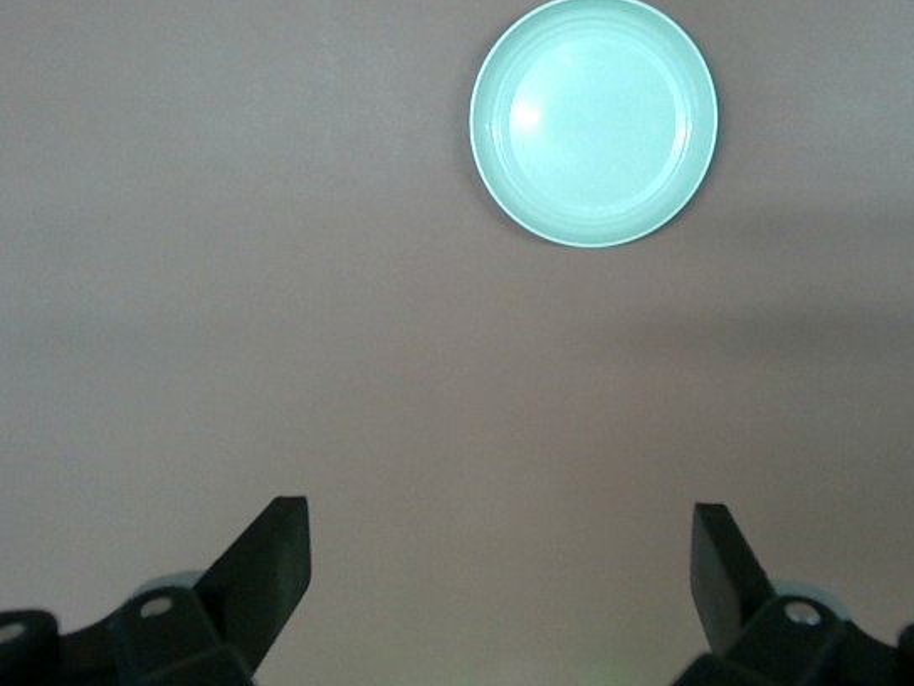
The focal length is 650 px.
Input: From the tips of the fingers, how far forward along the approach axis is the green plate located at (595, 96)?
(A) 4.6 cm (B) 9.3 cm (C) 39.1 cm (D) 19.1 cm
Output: C
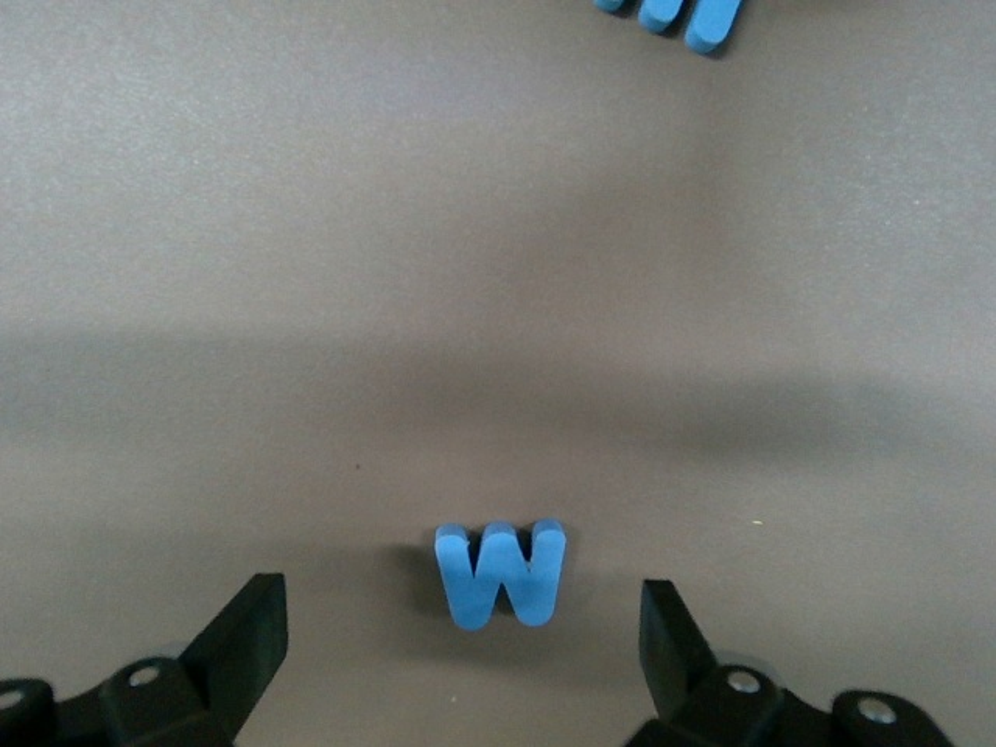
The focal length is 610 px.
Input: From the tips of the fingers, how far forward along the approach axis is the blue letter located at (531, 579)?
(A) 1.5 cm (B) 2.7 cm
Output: A
